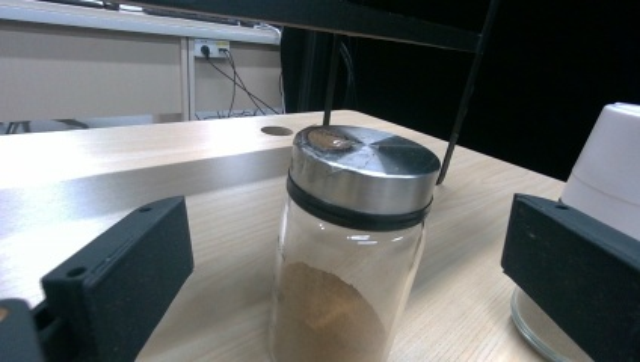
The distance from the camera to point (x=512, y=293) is 240 millimetres.
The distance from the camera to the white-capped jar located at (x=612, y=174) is 160 millimetres.
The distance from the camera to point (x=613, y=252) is 66 millimetres.
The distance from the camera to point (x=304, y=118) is 716 millimetres.
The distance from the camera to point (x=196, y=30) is 1487 millimetres.
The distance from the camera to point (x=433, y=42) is 332 millimetres.
